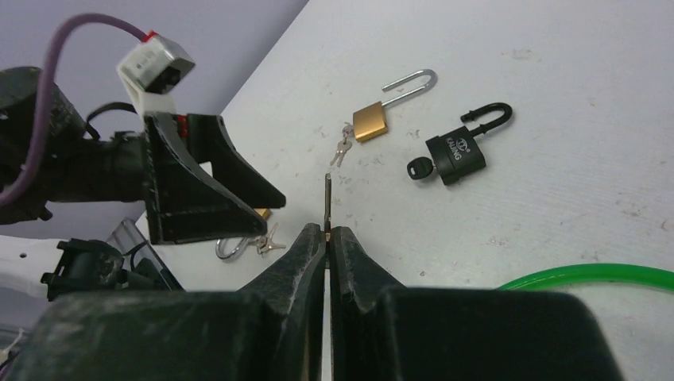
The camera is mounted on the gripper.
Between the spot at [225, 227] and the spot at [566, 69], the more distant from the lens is the spot at [566, 69].
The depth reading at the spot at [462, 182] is 37 centimetres.
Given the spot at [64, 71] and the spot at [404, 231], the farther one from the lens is the spot at [64, 71].
